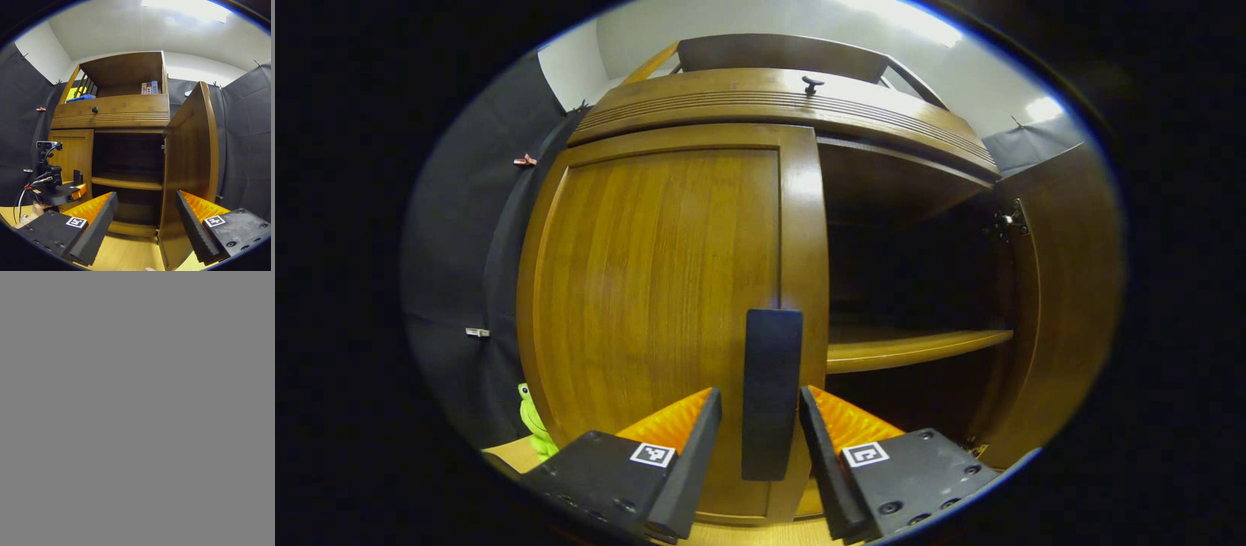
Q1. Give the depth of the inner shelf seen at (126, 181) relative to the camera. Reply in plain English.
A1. The range from the camera to the inner shelf seen at (126, 181) is 481 mm.

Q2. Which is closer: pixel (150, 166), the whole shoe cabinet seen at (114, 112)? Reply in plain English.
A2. Between pixel (150, 166) and the whole shoe cabinet seen at (114, 112), the one that comes first in depth is the whole shoe cabinet seen at (114, 112).

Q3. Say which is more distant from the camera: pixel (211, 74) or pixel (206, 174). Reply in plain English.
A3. Of the two, pixel (211, 74) and pixel (206, 174), the farther is pixel (211, 74).

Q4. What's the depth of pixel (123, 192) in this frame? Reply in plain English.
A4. Along the camera's viewing axis, pixel (123, 192) is 721 mm out.

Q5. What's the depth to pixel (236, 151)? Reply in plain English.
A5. The z-distance from the camera to pixel (236, 151) is 756 mm.

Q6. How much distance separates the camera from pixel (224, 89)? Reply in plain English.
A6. Pixel (224, 89) lies at roughly 980 mm from the camera.

